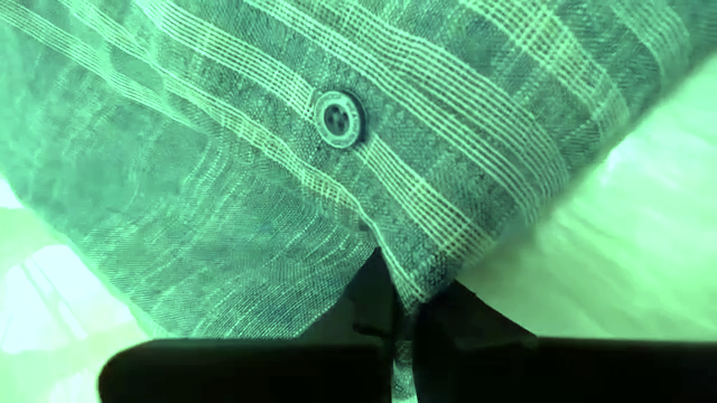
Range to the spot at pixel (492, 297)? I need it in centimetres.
11.1
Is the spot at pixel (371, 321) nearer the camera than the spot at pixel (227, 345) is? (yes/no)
no
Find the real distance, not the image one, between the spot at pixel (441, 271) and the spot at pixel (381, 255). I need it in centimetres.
2.0
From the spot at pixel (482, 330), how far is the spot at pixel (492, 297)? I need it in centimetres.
5.1
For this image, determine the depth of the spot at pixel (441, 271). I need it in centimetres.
8.3
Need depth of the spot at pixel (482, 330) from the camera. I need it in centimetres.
6.4
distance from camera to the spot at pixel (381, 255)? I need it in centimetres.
9.8
